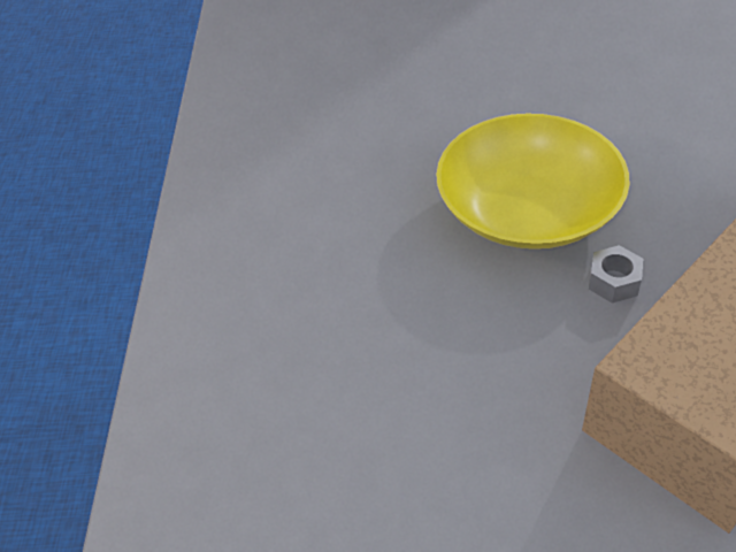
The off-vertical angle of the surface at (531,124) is 27°.
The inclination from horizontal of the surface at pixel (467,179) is 39°.
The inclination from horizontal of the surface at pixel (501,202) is 0°.
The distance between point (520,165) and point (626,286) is 141 mm.
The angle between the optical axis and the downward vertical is 41°.
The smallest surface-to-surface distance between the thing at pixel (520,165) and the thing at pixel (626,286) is 12 mm.
